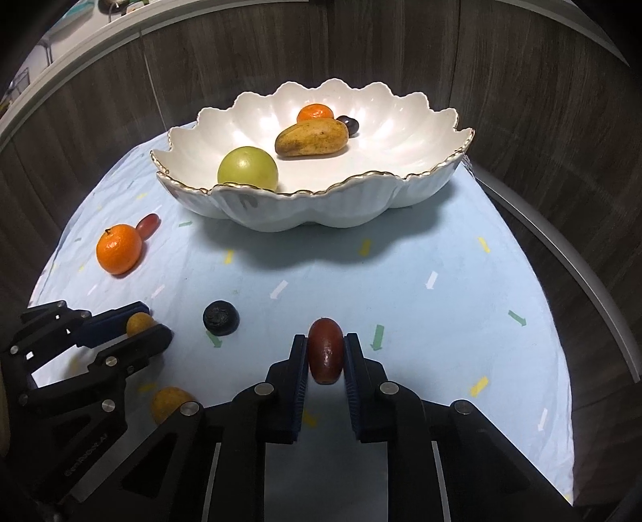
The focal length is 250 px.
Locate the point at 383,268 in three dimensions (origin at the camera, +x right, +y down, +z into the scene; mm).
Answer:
(38, -5, 155)

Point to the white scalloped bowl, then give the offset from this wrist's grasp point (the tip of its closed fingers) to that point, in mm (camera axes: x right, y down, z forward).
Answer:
[305,209], offset (-11, -70, -9)

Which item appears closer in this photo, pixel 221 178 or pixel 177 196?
pixel 177 196

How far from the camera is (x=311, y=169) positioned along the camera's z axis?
220 mm

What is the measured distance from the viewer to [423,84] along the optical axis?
0.317 m

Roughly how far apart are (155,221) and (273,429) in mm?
223

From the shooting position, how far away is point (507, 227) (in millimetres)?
167

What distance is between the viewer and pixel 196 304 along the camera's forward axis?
0.146 metres

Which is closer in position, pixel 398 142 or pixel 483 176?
pixel 398 142

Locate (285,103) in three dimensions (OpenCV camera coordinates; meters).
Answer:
(-0.052, -0.230, 0.269)

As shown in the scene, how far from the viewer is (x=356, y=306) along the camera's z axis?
14.0cm

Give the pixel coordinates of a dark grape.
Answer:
(348, 123)

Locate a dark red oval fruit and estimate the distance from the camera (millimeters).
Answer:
[326, 351], 109 millimeters

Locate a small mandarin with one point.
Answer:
(315, 113)

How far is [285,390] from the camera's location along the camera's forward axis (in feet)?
0.249

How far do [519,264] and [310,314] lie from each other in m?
0.159

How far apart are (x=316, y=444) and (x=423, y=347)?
0.074 metres

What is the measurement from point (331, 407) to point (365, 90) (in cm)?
34.0

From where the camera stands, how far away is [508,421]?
0.088 meters

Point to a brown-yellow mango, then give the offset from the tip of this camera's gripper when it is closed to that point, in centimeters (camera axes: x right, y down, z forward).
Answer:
(312,139), offset (-1.3, -16.8, 8.1)

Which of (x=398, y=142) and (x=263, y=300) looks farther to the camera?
(x=398, y=142)

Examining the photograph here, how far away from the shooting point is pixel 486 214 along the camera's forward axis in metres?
0.178

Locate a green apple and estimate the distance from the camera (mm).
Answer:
(248,171), 158 mm
